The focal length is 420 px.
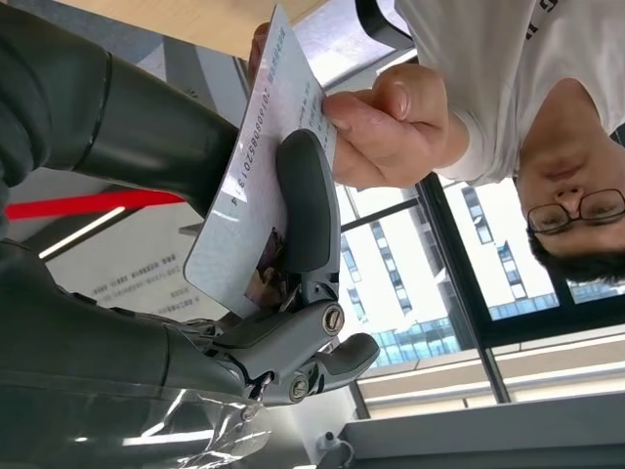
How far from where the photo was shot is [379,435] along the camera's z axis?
3879mm

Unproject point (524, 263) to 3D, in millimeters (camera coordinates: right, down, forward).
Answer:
(1835, 251, 3668)

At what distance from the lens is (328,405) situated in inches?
155.39

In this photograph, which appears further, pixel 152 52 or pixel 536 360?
pixel 536 360

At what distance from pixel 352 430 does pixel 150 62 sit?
3.574m

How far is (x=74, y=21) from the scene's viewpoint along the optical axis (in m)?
1.601

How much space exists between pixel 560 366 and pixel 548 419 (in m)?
0.722

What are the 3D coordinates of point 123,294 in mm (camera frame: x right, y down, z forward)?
(-1798, 572, 3930)

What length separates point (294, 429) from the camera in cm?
345.7

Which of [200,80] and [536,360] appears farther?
[536,360]

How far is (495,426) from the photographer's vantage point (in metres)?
3.312

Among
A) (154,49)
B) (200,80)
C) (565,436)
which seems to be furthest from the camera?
(565,436)

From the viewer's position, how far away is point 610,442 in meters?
2.888

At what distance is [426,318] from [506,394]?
966 millimetres

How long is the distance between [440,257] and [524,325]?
0.902 m

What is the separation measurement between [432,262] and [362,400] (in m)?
1.671

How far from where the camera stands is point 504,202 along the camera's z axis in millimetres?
3681

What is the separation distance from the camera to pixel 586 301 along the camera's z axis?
3420 mm

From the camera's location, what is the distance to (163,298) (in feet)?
12.329

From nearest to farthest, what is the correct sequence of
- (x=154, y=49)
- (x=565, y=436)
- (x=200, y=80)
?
(x=200, y=80), (x=154, y=49), (x=565, y=436)

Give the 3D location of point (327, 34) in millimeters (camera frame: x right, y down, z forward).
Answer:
(97, -1308, 2765)

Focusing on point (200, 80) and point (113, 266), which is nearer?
point (200, 80)

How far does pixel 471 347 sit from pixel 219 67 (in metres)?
3.624
